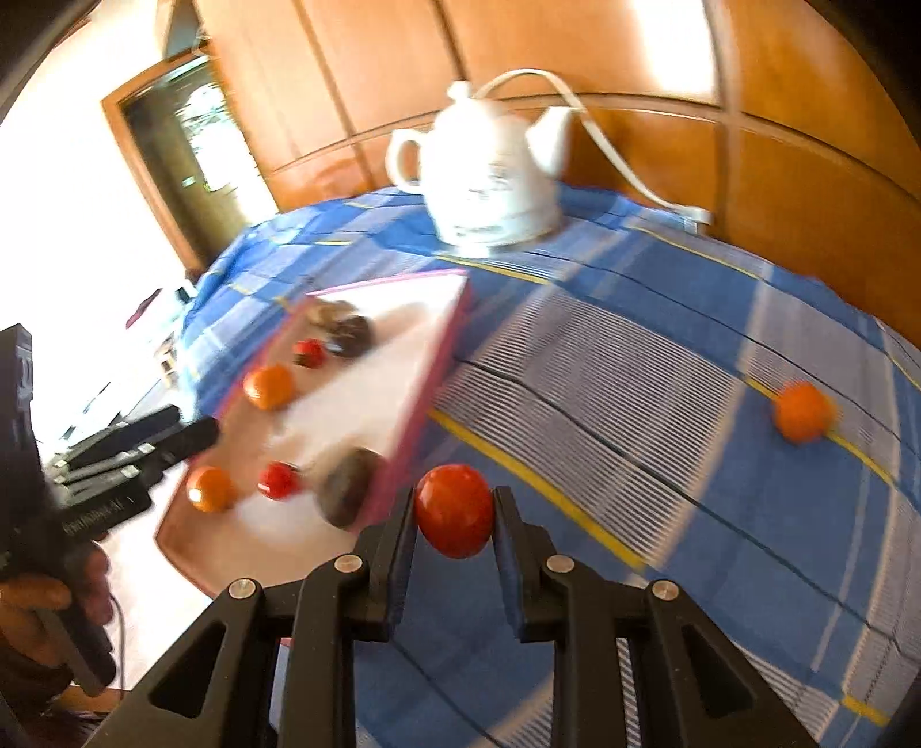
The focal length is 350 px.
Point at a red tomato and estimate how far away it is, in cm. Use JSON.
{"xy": [454, 510], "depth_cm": 10.3}
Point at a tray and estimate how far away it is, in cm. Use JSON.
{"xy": [437, 357], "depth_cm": 23.5}
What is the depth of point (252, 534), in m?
0.20
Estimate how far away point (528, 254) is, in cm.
34.0
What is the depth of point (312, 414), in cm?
26.4
